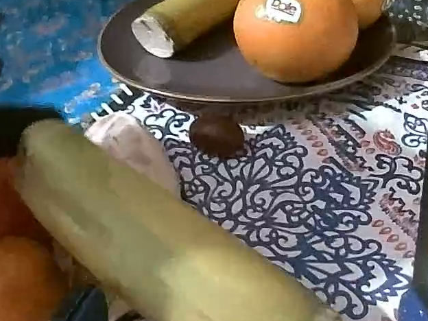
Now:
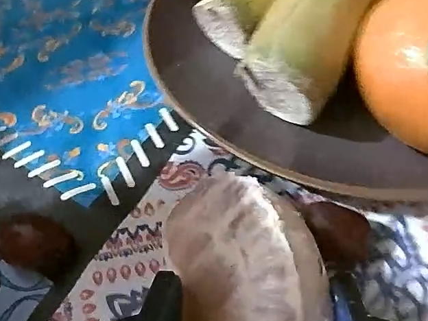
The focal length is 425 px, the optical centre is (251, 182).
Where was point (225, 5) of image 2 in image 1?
[150, 16]
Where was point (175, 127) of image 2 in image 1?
[120, 102]
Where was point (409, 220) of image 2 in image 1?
[286, 125]
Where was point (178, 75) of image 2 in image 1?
[122, 66]
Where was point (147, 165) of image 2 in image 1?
hidden
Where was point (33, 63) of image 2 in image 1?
[19, 84]
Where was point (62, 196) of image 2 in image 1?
hidden
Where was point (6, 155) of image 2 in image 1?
hidden
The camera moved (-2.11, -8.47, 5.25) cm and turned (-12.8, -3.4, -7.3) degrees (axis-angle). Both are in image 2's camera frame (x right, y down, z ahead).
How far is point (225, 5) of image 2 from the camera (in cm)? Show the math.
In image 1: (150, 16)
Lens distortion: too large to triangulate
Depth by eye ≈ 15.9 cm
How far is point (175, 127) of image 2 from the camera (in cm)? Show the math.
In image 1: (120, 102)
Lens distortion: too large to triangulate
Depth by eye ≈ 17.3 cm
